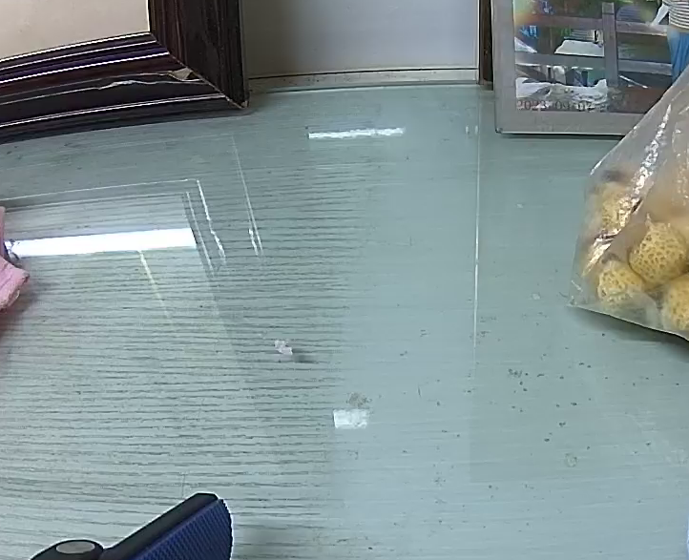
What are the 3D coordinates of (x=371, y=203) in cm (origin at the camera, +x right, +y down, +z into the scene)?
(1.1, -3.1, 28.7)

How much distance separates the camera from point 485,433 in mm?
179

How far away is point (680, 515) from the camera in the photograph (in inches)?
5.83

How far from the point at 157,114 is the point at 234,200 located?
119 millimetres

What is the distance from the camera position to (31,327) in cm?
24.3

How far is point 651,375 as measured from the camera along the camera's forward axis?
189 millimetres

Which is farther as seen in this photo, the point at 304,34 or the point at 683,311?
the point at 304,34

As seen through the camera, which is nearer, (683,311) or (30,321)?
(683,311)

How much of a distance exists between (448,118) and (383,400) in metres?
0.199

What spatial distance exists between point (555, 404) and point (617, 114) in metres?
0.193

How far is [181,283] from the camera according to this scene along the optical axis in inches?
10.00

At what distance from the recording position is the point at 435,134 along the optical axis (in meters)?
0.338

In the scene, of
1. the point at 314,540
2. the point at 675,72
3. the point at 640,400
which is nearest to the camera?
the point at 314,540

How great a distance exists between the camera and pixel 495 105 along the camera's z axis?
0.330 m

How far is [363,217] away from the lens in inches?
10.95

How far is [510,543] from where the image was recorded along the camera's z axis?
0.150 metres

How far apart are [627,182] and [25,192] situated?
28.6 centimetres

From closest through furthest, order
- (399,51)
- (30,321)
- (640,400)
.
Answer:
(640,400) → (30,321) → (399,51)

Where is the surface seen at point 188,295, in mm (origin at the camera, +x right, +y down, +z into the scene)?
(-55, 5, 246)

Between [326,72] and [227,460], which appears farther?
[326,72]

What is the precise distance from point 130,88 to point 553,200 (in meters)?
0.240

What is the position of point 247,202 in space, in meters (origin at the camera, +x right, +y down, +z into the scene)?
(-0.041, -0.033, 0.298)
